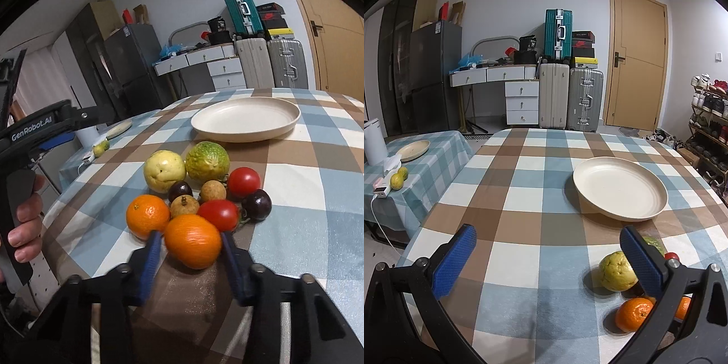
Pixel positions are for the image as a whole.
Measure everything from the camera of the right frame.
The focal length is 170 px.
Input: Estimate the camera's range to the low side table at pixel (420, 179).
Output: About 50.6 centimetres
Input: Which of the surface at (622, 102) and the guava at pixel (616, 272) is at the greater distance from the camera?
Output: The surface at (622, 102)
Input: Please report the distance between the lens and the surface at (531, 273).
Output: About 19.1 centimetres
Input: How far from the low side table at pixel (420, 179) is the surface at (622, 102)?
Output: About 241.1 centimetres
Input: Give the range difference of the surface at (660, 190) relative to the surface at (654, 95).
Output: About -162.0 centimetres
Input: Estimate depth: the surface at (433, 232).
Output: About 22.4 centimetres
